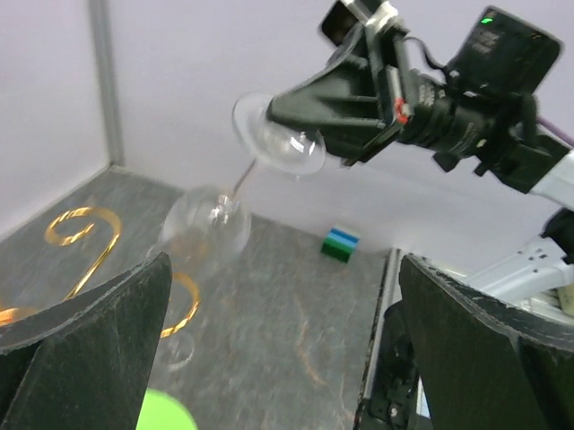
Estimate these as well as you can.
Estimate the camera's range to the spot at pixel column 256, row 370.
60.7 cm
When you look at this photo, can you tell me which of the two, the spot at pixel column 107, row 387 or the spot at pixel column 92, row 177, is positioned farther away from the camera that took it?
the spot at pixel column 92, row 177
Depth reading at the spot at pixel column 560, row 271?
48.4 cm
In terms of distance to the camera, which is greater: the spot at pixel column 512, row 333 or the spot at pixel column 278, row 177?
the spot at pixel column 278, row 177
Estimate depth: the spot at pixel column 476, row 402.
8.7 cm
Now find how far the spot at pixel column 560, row 271 is from the spot at pixel column 92, row 177.
93.2 cm
